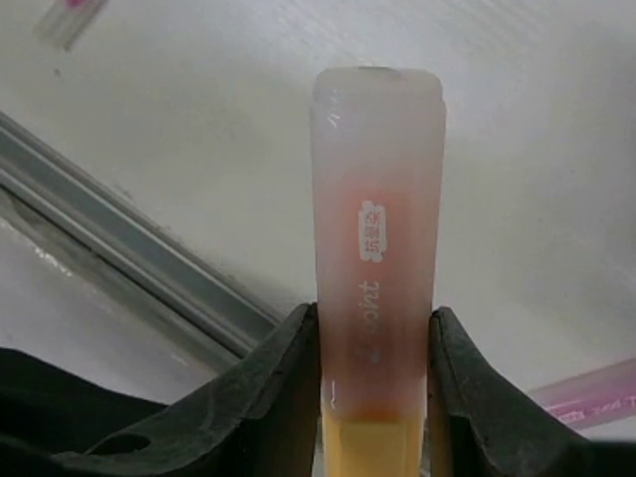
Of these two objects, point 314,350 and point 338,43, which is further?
point 338,43

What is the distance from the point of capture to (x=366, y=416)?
0.143 meters

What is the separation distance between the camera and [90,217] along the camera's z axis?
401mm

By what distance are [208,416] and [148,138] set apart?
28.3 cm

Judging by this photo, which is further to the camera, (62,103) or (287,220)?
(62,103)

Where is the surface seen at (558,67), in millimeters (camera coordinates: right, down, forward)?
(90, -64, 244)

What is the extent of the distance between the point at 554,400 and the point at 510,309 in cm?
5.2

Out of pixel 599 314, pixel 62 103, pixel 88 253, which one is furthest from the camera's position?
pixel 88 253

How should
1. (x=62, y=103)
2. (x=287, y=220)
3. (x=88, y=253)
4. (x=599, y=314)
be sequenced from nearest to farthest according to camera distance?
1. (x=599, y=314)
2. (x=287, y=220)
3. (x=62, y=103)
4. (x=88, y=253)

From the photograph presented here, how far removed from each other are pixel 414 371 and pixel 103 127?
273mm

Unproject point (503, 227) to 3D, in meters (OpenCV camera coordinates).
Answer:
(0.080, -0.005, 0.283)

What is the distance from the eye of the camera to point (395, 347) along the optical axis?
0.134 metres

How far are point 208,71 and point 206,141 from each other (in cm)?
3.5

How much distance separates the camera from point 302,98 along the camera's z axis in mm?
301

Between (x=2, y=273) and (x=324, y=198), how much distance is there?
14.87 inches

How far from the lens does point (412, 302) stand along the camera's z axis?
13.0cm

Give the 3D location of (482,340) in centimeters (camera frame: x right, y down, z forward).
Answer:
(7.8, 4.9, 31.4)

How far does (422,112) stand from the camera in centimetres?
11.6

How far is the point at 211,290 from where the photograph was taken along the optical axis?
0.383 metres

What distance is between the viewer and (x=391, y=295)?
0.423 ft

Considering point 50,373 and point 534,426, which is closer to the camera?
point 534,426

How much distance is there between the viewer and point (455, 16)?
0.254m
